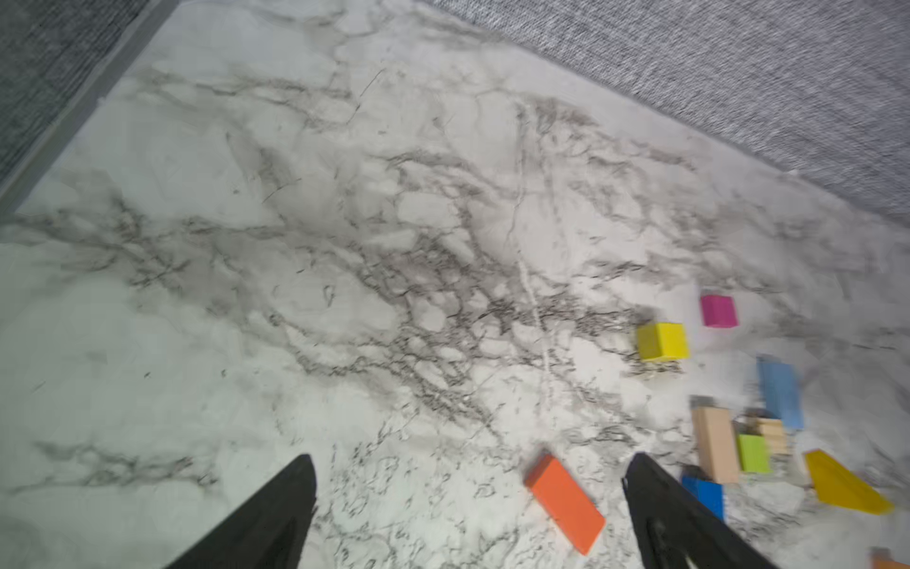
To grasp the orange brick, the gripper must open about 3.2 cm.
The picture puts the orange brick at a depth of 24.2 cm.
